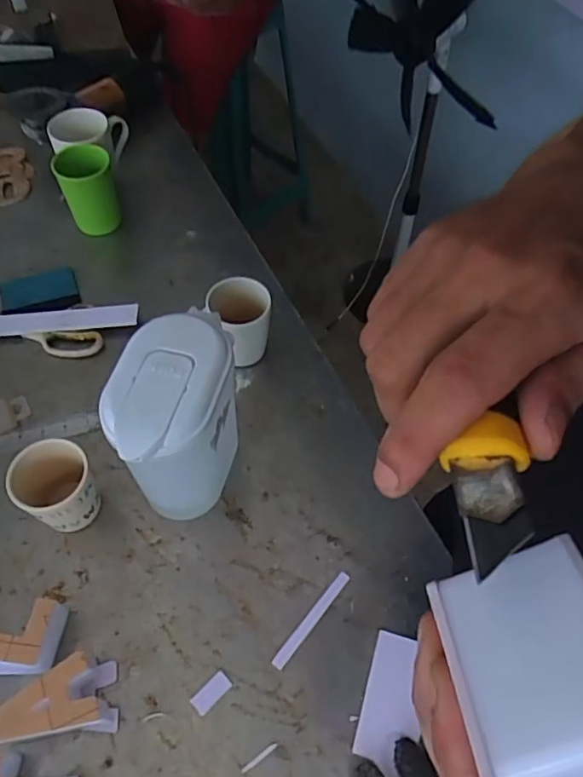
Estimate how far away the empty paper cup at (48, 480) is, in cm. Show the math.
Opposite edges: (5, 489), (97, 489)
Real size ≈ 9.2 cm
Size in pixels = 97 - 5 = 92 px
Focal length ≈ 580 px
Distance = focal length * real size / size in pixels = 580 * 9.2 / 92 = 58.0 cm
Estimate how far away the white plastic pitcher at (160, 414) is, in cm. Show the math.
Opposite edges: (165, 314), (176, 520)
Real size ≈ 20.1 cm
Size in pixels = sqrt((176 - 165)^2 + (520 - 314)^2) = 206 px
Distance = focal length * real size / size in pixels = 580 * 20.1 / 206 = 56.6 cm
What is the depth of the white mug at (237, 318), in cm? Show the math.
Opposite edges: (237, 276), (238, 368)
Real size ≈ 10.9 cm
Size in pixels = sqrt((238 - 237)^2 + (368 - 276)^2) = 92 px
Distance = focal length * real size / size in pixels = 580 * 10.9 / 92 = 68.7 cm
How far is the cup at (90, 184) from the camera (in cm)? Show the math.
Opposite edges: (71, 145), (111, 233)
Real size ≈ 13.2 cm
Size in pixels = sqrt((111 - 71)^2 + (233 - 145)^2) = 97 px
Distance = focal length * real size / size in pixels = 580 * 13.2 / 97 = 78.9 cm
